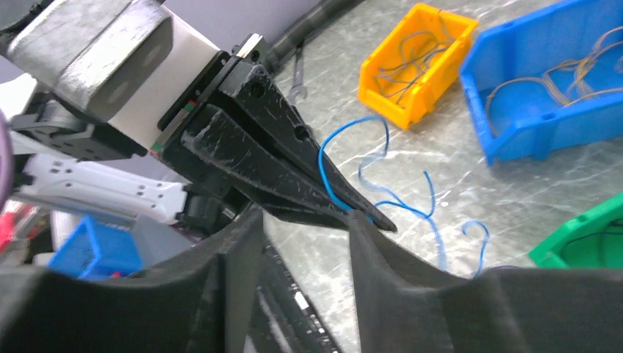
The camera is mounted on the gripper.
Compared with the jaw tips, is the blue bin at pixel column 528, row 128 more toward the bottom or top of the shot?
Top
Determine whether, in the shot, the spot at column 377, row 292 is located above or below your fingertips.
Below
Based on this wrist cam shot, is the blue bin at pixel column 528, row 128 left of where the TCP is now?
No
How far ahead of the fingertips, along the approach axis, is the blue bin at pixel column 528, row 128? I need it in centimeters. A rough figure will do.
18 centimeters
